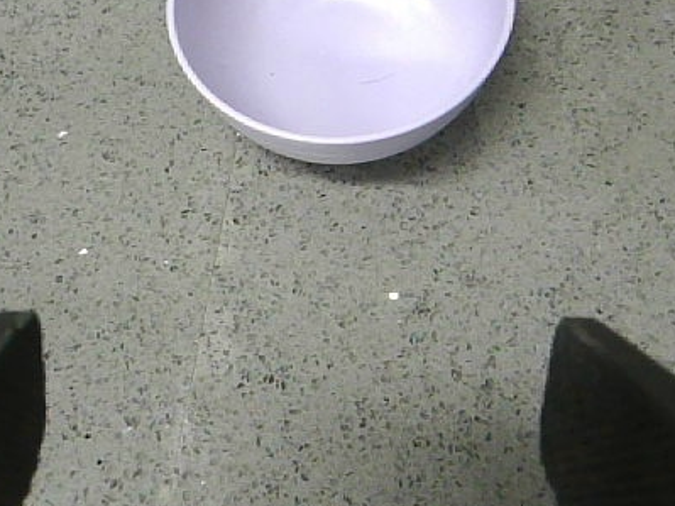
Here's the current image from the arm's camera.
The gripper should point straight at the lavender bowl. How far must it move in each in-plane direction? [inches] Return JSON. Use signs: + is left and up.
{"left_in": -0.8, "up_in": 0.1}
